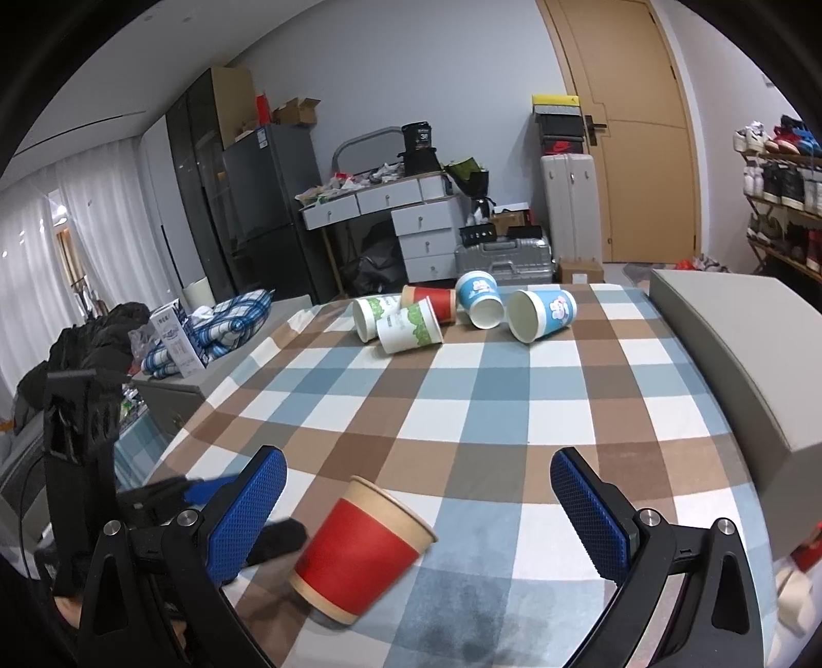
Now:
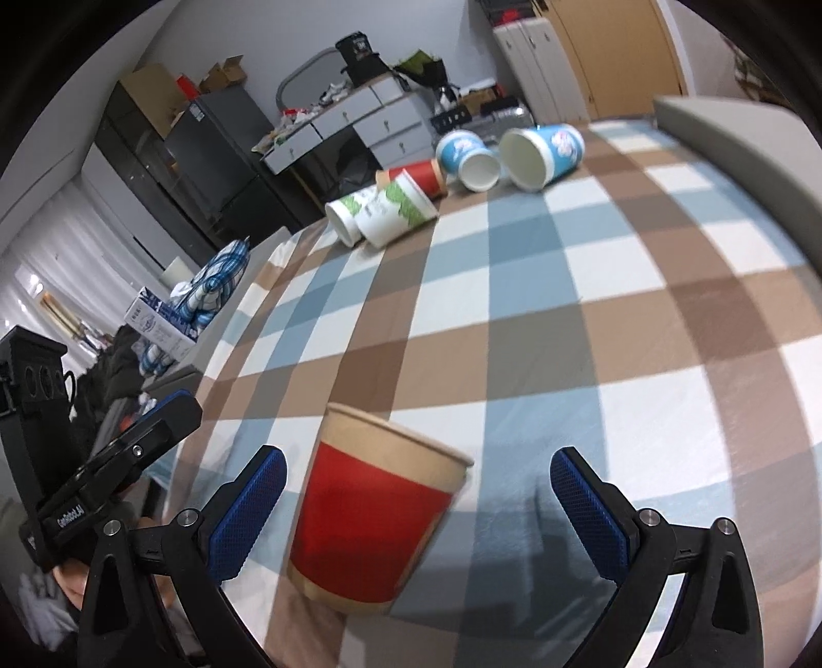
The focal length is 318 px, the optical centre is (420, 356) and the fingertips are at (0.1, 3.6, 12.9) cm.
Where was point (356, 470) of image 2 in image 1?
[365, 521]
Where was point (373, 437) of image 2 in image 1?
[375, 500]
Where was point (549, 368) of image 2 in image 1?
[492, 485]
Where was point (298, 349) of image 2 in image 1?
[302, 414]
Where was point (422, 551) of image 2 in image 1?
[391, 586]
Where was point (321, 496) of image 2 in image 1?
[336, 531]
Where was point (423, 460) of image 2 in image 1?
[409, 526]
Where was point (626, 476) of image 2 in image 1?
[525, 563]
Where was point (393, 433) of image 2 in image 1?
[391, 503]
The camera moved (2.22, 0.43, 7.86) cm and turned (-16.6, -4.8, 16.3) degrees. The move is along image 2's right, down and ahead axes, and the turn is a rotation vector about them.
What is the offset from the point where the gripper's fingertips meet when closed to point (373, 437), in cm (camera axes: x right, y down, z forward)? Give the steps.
In image 1: (375, 500)
Lens distortion: small
Corrected for the turn = (375, 500) rotated by (16.6, 4.8, -16.3) degrees = (430, 403)
Parallax in x = 430 - 373 = 57 px
Pixels from centre = 430 - 420 = 10 px
Depth = (focal length * move right - pixels from centre * move ahead) / parallax = (318 * 2.22 - 10 * 7.86) / 57 = (705.96 - 78.6) / 57 = 627.36 / 57 = 11.0 cm
Right of the camera = (x - centre x) * depth / focal length = (373 - 420) * 11.0 / 318 = -1.6 cm
Down from the camera = (y - centre y) * depth / focal length = (437 - 356) * 11.0 / 318 = 2.8 cm
From the fingertips = (right, down, depth) - fingertips = (-1.6, 2.8, 11.0) - (0.1, 3.6, 12.9) = (-1.7, -0.8, -1.9) cm
Would the fingertips close on that exact spot? maybe
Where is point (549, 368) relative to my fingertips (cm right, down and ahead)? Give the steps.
In image 1: (492, 485)
Lens distortion: too large to triangulate
Estimated depth ~ 17.0 cm
Right of the camera ~ 7.4 cm
Down from the camera ~ 0.6 cm
From the fingertips = (right, down, depth) - fingertips = (7.4, 0.6, 17.0) - (0.1, 3.6, 12.9) = (7.3, -3.0, 4.1) cm
Would the fingertips close on that exact spot? no
